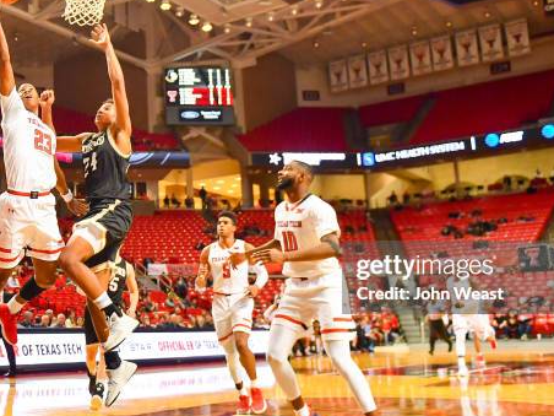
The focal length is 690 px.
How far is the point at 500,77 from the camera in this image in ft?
126

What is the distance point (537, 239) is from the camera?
100 ft

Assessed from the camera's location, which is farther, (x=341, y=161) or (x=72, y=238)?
(x=341, y=161)

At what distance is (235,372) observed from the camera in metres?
8.32

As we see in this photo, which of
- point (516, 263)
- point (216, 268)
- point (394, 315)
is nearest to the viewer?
point (216, 268)

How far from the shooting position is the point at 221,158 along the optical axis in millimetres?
37724

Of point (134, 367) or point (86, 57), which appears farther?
point (86, 57)

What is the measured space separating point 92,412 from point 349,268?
14.5 m

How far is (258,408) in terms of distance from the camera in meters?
7.63

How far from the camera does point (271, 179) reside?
1532 inches

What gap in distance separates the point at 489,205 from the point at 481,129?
3947 millimetres

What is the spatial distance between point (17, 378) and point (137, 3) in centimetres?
2218

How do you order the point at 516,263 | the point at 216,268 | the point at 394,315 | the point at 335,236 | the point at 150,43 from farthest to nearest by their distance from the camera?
the point at 150,43 → the point at 394,315 → the point at 516,263 → the point at 216,268 → the point at 335,236

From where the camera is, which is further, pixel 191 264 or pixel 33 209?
pixel 191 264

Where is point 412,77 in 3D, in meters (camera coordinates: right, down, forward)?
(7.83, -7.51, 39.91)

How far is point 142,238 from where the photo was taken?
1195 inches

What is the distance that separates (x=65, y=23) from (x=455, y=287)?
899 inches

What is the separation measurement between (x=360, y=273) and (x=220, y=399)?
12.5 m

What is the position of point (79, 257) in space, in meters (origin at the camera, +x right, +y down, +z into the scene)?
(-1.56, 0.39, 5.46)

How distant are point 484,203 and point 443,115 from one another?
5.51 m

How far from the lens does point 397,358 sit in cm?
1866

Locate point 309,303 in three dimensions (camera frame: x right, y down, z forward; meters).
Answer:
(0.27, 0.78, 5.69)

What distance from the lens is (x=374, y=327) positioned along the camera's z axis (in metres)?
25.2
